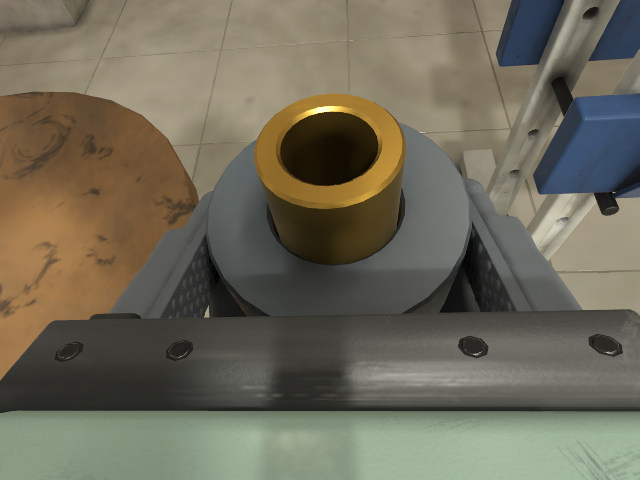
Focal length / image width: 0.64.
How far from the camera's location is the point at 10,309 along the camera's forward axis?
24.7 cm

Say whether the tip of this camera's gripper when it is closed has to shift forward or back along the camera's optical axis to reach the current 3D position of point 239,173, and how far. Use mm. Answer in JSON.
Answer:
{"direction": "back", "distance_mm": 21}

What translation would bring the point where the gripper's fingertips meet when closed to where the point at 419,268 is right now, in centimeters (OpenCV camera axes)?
(2.1, 2.1, -4.5)

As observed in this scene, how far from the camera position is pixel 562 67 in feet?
1.879

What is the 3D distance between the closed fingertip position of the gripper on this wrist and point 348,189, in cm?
6.3

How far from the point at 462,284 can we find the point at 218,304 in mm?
93

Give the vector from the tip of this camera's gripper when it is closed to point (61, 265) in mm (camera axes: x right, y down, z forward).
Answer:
(-169, 29, 96)

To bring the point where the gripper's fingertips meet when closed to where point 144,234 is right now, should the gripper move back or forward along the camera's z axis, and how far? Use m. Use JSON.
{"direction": "forward", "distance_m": 0.103}

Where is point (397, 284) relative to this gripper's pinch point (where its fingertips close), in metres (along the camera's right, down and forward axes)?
(0.014, 0.025, -0.047)

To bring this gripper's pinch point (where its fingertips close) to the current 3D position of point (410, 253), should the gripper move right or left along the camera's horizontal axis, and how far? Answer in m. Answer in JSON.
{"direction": "right", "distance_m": 0.019}

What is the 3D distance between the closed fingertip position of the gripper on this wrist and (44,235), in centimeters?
21.8

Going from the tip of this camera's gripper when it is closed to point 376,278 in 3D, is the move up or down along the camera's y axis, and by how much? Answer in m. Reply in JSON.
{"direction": "down", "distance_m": 0.024}

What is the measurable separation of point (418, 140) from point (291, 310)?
7.3cm

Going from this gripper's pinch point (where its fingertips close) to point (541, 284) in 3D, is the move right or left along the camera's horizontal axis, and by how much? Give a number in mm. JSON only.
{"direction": "right", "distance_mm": 45}

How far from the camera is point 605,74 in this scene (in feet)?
3.730

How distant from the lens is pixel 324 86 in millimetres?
1214

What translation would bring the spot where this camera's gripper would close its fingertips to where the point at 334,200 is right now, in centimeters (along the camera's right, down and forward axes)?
(-0.4, 0.3, -6.4)

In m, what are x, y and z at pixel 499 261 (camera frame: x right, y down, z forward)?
(0.047, 0.006, 0.110)

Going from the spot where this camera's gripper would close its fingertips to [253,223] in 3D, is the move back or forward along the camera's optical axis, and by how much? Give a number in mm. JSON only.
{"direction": "back", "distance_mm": 32}
